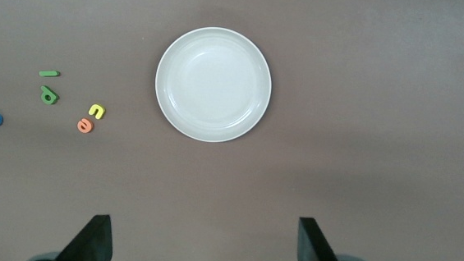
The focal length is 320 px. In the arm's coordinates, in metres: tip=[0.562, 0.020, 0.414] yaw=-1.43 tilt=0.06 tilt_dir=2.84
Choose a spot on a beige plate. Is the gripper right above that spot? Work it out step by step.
Beige plate: at (213, 83)
Going straight down, the gripper lands at: (226, 103)
Error right in the picture ≈ -0.023 m
Error up in the picture ≈ 0.037 m
Picture right, in the arm's axes = (cos(yaw), sin(yaw)) = (cos(-1.43), sin(-1.43)) = (0.140, -0.990)
Picture up, in the arm's axes = (-sin(yaw), cos(yaw)) = (0.990, 0.140)
Move = error right · picture right + error up · picture up = -0.023 · (0.140, -0.990) + 0.037 · (0.990, 0.140) = (0.033, 0.028) m
Goal = tip + move = (0.562, 0.020) + (0.033, 0.028) = (0.595, 0.048) m
Length of the move = √(0.033² + 0.028²) = 0.043 m
Lined up (within 0.02 m)? 0.043 ≥ 0.02, so no
